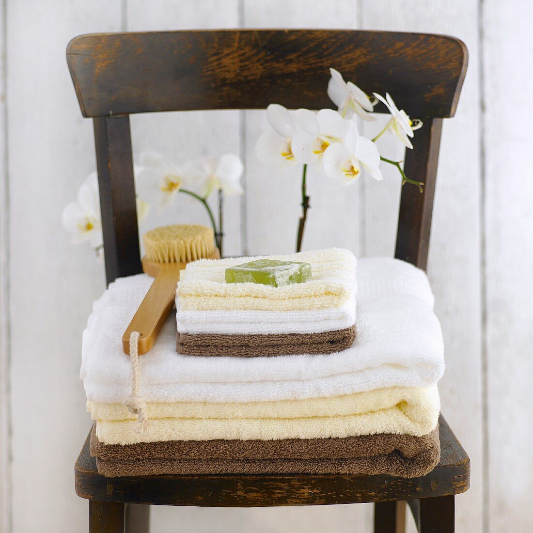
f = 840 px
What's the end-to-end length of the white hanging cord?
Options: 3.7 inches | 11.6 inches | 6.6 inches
3.7 inches
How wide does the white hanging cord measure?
0.3 inches
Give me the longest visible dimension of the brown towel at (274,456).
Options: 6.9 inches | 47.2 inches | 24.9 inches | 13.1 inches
13.1 inches
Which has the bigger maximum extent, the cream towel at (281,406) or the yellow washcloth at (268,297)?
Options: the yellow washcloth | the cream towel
the cream towel
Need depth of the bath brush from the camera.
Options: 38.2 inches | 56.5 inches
38.2 inches
